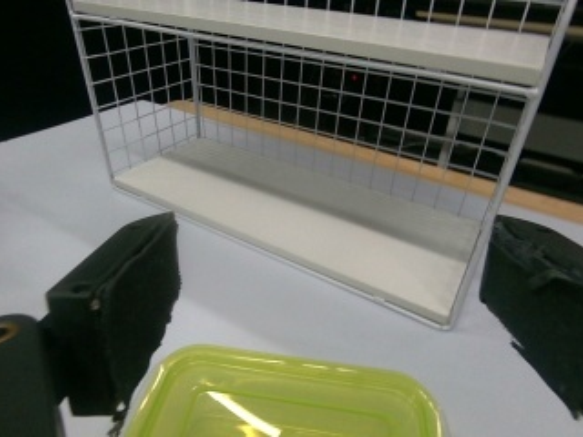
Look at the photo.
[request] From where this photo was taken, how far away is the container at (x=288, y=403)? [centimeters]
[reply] The container at (x=288, y=403) sits about 22.0 cm away.
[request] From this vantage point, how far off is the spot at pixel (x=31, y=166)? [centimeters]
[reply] Its depth is about 50.7 cm.
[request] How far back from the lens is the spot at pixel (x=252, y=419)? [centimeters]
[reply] 22.1 cm.
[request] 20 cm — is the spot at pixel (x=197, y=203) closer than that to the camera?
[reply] No
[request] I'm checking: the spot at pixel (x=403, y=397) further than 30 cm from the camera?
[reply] No
